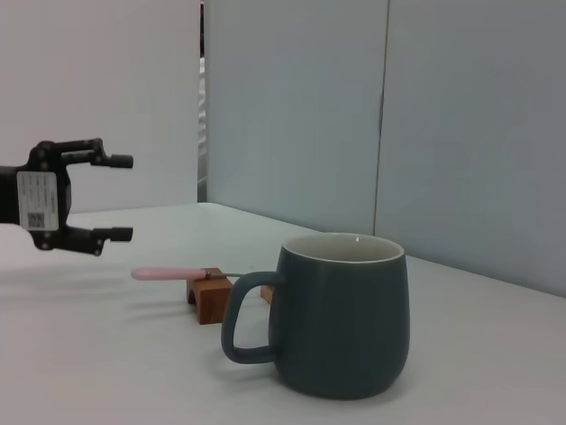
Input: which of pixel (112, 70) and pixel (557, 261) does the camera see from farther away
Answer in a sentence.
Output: Pixel (112, 70) is more distant.
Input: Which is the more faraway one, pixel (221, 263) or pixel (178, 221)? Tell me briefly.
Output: Looks like pixel (178, 221).
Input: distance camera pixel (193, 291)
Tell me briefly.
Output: Depth: 46.9 centimeters.
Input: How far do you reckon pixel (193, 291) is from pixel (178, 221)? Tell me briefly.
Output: 38.3 centimeters
